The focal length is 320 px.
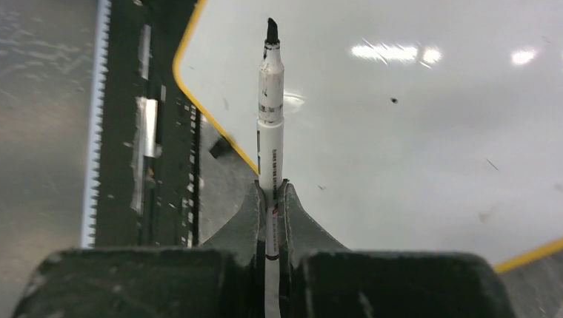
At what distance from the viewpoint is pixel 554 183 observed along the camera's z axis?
0.684ft

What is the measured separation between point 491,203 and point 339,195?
0.391 feet

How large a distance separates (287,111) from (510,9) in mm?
176

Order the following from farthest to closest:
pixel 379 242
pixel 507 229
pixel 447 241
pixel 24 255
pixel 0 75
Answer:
pixel 0 75
pixel 24 255
pixel 379 242
pixel 447 241
pixel 507 229

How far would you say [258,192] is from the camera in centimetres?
12.4

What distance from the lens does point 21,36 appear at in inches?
15.62

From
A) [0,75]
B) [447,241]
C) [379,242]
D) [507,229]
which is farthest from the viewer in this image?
[0,75]

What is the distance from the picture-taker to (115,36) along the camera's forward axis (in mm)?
392

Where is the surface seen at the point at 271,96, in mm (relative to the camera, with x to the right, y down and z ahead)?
(-3, -21, 106)

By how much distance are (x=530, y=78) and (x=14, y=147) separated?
1.677 ft

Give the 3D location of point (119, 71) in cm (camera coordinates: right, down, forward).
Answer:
(-19.8, -10.7, 38.6)

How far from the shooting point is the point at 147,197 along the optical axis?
367 millimetres

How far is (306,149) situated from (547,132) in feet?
0.58

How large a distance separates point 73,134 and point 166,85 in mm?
125

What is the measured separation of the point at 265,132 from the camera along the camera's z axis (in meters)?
0.12

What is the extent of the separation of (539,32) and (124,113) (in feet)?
1.28

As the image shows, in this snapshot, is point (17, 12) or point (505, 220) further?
point (17, 12)

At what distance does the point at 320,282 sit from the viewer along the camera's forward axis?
3.2 cm

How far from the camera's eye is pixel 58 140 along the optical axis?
37.9cm

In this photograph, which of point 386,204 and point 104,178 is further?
point 104,178

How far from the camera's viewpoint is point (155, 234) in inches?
14.25

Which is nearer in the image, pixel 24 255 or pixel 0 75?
pixel 24 255

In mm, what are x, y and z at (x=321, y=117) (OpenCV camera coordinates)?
(35, -36, 281)
